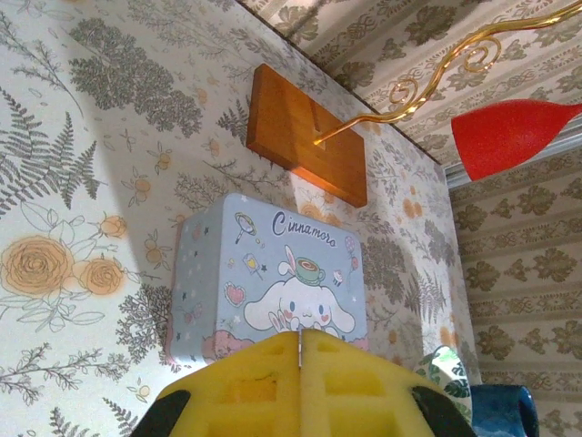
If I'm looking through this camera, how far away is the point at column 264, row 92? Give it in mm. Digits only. 426
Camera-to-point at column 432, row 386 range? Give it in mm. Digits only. 64
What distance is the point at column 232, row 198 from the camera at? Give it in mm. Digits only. 271
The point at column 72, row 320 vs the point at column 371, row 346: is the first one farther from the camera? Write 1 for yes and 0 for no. 0
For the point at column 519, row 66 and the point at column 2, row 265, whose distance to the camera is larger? point at column 519, row 66
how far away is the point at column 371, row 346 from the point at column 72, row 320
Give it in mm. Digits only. 356
